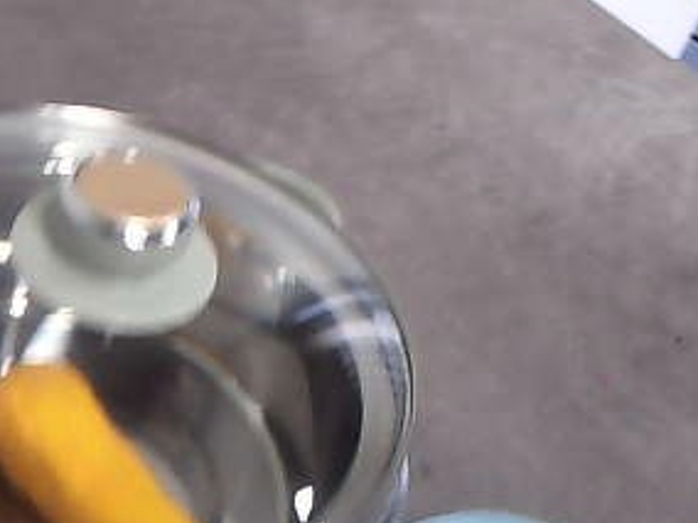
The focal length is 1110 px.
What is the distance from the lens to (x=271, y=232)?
483 millimetres

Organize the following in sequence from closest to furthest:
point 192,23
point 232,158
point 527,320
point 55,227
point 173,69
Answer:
point 55,227
point 232,158
point 527,320
point 173,69
point 192,23

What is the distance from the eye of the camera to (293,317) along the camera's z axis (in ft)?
1.56

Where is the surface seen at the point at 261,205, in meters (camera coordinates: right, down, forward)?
(-0.038, -0.025, 0.486)

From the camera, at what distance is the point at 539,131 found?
90.3 cm

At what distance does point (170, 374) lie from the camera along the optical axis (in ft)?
1.62

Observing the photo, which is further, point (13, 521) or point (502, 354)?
point (502, 354)

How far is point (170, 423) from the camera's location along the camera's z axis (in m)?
0.49

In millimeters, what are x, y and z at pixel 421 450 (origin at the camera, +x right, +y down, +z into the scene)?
(39, 100, 595)

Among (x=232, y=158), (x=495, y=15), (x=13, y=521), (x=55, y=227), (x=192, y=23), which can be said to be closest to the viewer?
(x=55, y=227)

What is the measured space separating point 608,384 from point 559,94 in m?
0.36

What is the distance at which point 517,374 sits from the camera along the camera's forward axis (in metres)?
0.66

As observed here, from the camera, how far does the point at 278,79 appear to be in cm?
83.9

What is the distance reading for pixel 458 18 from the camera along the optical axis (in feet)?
3.35

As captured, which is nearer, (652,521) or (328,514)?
(328,514)

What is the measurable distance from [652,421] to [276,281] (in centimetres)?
29.8

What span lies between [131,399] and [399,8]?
606 millimetres

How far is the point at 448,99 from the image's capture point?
89.6cm

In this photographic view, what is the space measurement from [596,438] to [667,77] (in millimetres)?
533

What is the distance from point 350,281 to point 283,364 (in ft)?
0.16

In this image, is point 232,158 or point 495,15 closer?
point 232,158

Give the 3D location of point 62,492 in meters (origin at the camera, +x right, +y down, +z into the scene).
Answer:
(-0.106, 0.086, 0.422)

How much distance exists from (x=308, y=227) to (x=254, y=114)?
1.061ft
